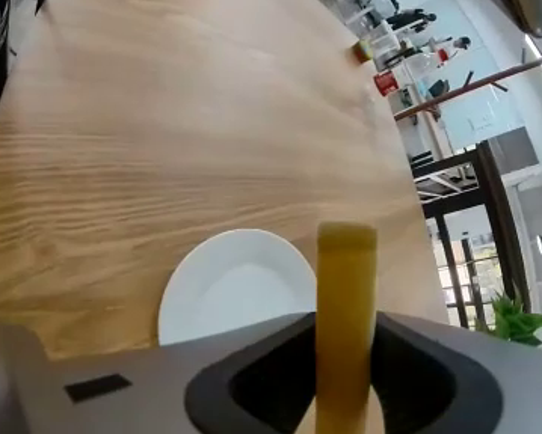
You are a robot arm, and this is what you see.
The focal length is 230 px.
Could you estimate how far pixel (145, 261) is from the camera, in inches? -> 6.6
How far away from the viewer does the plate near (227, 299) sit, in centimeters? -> 19.7
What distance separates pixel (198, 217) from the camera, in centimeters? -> 20.0
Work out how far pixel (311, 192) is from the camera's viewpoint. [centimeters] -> 29.7
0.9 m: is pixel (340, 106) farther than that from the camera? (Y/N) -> N
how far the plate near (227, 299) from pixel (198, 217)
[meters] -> 0.072
